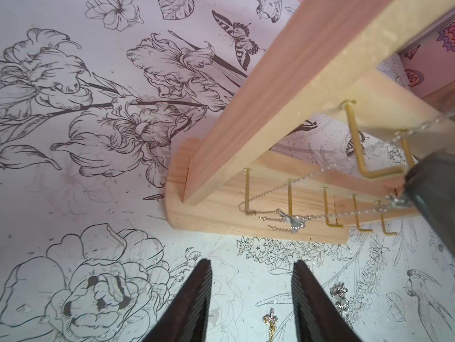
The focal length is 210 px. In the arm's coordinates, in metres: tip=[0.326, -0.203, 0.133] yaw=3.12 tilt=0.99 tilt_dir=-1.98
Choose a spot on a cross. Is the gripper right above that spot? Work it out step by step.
Cross: at (269, 316)
Going straight down, the gripper lands at: (188, 262)
Error right in the picture ≈ 0.090 m
Error up in the picture ≈ -0.049 m
Picture right, in the arm's axes = (cos(yaw), sin(yaw)) = (cos(3.12), sin(3.12)) = (-1.000, 0.022)
Picture up, in the arm's axes = (-sin(yaw), cos(yaw)) = (-0.022, -1.000)
Move = error right × picture right + error up × picture up = 0.090 × (-1.000, 0.022) + (-0.049) × (-0.022, -1.000) = (-0.089, 0.051) m
Goal = tip + move = (0.326, -0.203) + (-0.089, 0.051) = (0.237, -0.152) m
Length of the move = √((-0.089)² + 0.051²) = 0.103 m
Lined up (within 0.02 m)? 0.103 ≥ 0.02, so no
